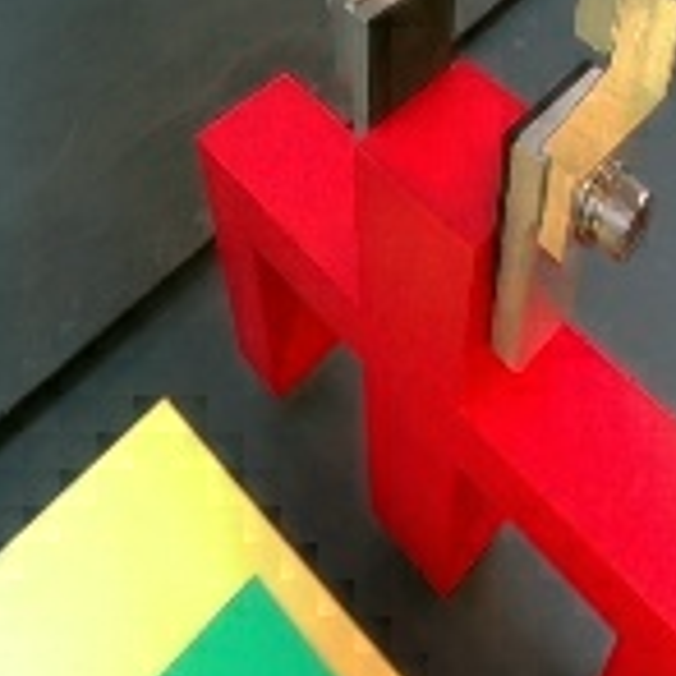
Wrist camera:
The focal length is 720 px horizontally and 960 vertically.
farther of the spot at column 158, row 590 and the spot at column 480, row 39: spot at column 480, row 39
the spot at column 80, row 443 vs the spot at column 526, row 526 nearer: spot at column 526, row 526
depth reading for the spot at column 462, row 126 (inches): 5.7
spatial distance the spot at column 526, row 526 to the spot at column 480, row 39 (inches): 9.7
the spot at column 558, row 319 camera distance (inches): 5.7
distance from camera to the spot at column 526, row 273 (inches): 5.0
